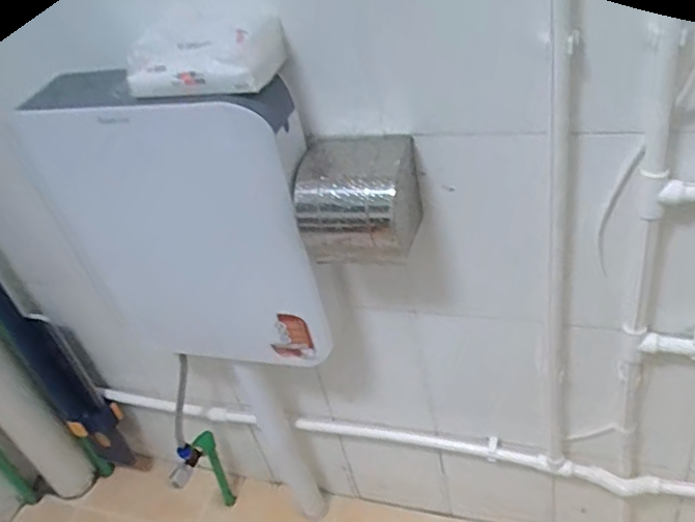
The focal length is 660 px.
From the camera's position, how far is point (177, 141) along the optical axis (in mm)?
1288

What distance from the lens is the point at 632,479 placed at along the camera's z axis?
1030mm

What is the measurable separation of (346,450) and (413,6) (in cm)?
87.9

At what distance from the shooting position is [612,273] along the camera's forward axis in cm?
82.5

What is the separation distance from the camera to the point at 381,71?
2.559ft

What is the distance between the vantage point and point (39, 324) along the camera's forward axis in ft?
4.53

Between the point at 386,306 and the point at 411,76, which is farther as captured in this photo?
the point at 386,306

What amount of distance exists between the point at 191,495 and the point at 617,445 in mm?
995

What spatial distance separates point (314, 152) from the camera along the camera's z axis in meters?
0.83

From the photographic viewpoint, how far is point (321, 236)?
0.81m

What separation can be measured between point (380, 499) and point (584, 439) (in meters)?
0.50

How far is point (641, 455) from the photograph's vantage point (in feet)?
3.40

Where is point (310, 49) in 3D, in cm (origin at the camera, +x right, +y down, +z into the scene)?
(-4.3, -24.5, 76.6)

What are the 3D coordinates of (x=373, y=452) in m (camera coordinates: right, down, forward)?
(0.052, 0.382, 1.318)

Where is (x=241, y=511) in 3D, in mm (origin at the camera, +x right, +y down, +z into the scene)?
(-240, 568, 1498)

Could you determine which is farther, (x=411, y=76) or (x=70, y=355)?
(x=70, y=355)

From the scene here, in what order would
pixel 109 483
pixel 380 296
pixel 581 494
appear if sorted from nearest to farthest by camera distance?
pixel 380 296
pixel 581 494
pixel 109 483

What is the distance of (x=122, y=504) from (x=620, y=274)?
1.31m

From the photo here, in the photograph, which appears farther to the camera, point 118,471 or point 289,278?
point 289,278

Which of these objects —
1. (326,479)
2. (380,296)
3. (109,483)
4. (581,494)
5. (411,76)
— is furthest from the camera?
(109,483)

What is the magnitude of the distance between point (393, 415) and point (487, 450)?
0.19 m

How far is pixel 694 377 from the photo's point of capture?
914 mm

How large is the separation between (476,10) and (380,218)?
28.6 centimetres
